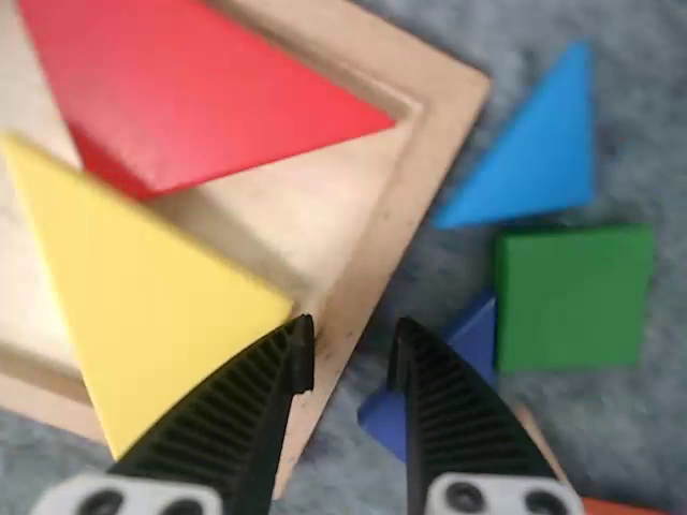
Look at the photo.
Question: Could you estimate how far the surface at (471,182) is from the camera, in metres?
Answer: 0.111

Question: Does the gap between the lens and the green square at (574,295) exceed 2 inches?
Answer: yes

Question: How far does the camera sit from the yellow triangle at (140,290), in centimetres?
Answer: 11.2

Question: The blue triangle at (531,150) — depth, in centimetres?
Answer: 10.7

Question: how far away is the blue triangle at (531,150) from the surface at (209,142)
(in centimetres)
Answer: 7.1

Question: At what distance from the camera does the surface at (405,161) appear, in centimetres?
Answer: 10.7

